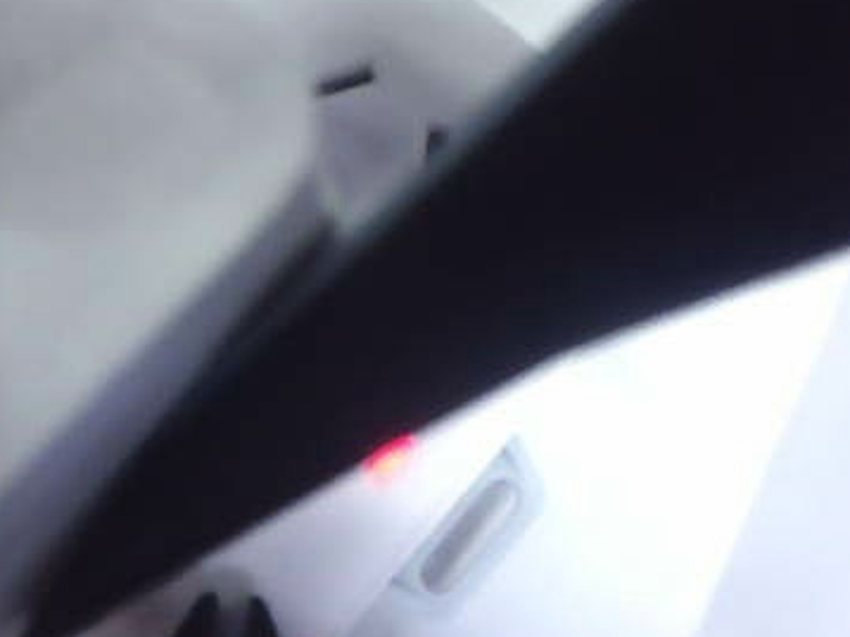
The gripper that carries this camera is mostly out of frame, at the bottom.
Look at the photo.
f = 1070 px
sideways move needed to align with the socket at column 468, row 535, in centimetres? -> right by 2.4 cm
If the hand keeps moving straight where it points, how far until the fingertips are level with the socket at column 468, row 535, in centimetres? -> 2.1 cm
